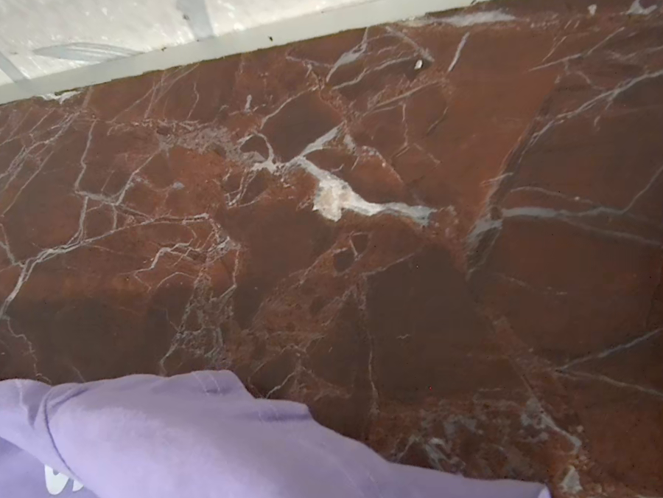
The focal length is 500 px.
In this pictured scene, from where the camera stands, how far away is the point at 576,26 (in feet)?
0.854

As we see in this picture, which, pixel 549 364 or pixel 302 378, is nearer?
pixel 549 364

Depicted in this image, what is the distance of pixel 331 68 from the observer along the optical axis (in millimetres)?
304

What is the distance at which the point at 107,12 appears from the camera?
1.240 feet

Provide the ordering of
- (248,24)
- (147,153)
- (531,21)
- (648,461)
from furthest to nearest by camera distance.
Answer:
(248,24) > (147,153) > (531,21) > (648,461)

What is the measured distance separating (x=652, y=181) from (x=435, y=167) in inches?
3.52

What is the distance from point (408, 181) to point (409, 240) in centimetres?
3.0

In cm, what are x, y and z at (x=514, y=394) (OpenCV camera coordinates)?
(7.4, 5.7, 20.6)

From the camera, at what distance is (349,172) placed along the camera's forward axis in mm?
274

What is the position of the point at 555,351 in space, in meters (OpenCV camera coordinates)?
(0.090, 0.040, 0.208)

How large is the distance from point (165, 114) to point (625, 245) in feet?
0.905

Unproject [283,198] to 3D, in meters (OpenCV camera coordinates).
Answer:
(-0.028, -0.025, 0.282)

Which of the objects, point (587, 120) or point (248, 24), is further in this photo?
point (248, 24)

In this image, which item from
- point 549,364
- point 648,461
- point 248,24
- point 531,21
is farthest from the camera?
point 248,24

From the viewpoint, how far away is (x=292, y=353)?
0.806 feet

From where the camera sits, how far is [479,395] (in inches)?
8.29

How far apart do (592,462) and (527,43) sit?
0.184 m

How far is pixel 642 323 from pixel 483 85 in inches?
5.06

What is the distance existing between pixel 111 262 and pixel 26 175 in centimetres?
12.7

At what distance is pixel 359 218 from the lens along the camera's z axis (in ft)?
0.857

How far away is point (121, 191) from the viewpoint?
33.0 centimetres

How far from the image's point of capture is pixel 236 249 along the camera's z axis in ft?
0.919

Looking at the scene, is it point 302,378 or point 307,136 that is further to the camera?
point 307,136
